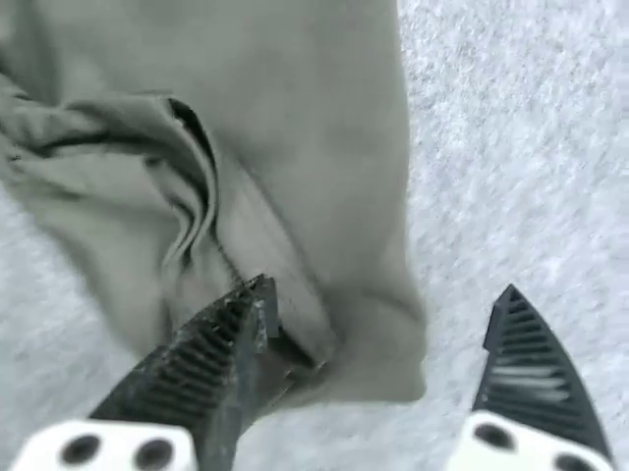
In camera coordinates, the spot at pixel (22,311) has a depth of 6.5 inches.
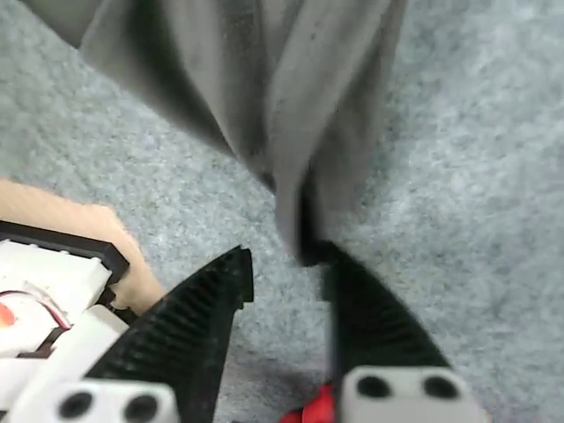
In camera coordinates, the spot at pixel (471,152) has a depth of 4.1 inches.
